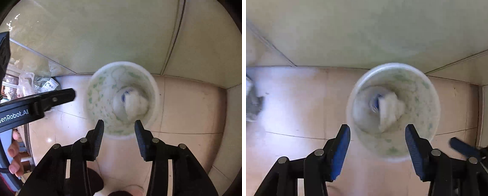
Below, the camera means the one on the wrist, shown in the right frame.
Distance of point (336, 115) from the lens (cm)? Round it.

The camera is 33 centimeters from point (336, 115).

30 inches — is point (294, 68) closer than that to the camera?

Yes

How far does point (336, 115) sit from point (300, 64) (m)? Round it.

0.17 meters

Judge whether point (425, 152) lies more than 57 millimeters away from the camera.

Yes

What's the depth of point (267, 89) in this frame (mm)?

It's about 298 millimeters away.

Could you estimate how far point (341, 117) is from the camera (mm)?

Estimated at 328 millimeters.

